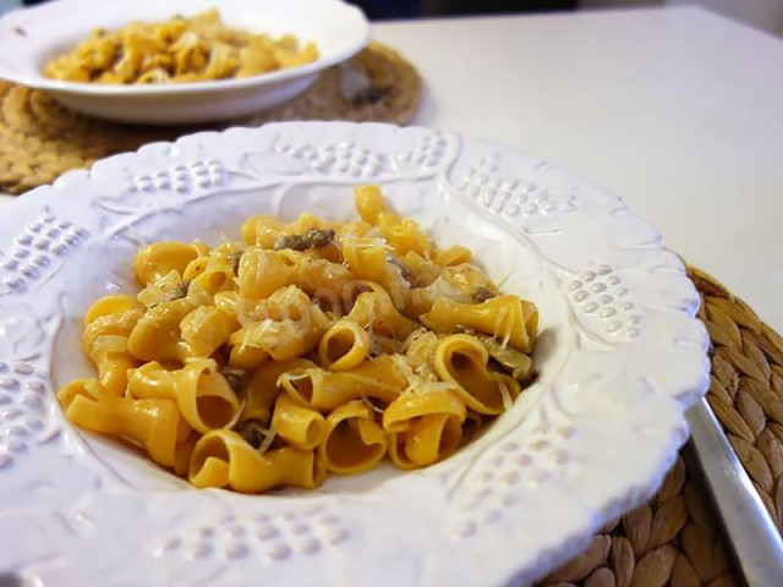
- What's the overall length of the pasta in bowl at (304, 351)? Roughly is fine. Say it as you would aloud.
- six inches
